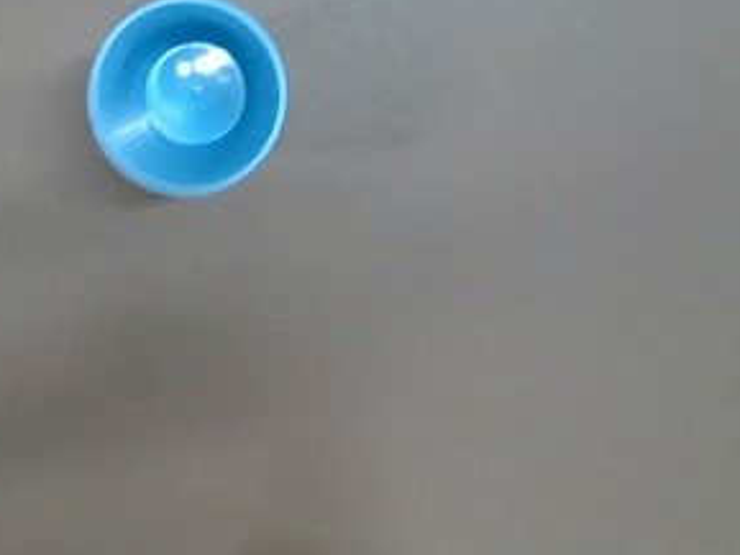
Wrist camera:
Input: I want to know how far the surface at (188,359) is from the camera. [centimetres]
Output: 53.7 centimetres.
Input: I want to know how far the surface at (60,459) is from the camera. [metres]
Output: 0.539 metres.
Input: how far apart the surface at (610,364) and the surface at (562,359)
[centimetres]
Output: 2.7 centimetres.
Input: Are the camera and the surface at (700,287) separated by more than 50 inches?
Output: Nope.
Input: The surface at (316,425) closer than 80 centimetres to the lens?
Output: Yep.
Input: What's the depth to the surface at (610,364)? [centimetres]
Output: 56.9 centimetres.
